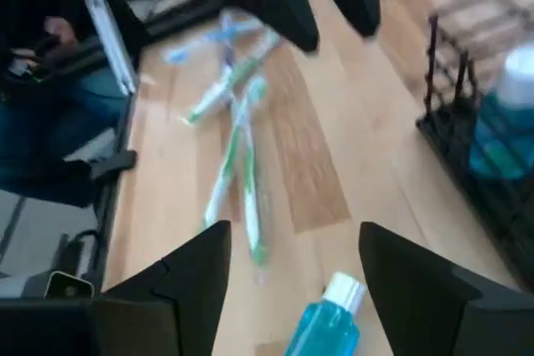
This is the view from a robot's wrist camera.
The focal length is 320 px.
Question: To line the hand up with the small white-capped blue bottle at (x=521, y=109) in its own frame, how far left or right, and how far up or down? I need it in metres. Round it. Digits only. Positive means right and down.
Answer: [0.12, -0.03]

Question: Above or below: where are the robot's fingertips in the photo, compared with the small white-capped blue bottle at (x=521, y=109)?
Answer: below

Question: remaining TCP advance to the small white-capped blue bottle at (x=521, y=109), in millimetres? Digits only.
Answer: 74

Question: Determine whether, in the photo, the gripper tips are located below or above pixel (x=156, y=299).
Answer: above

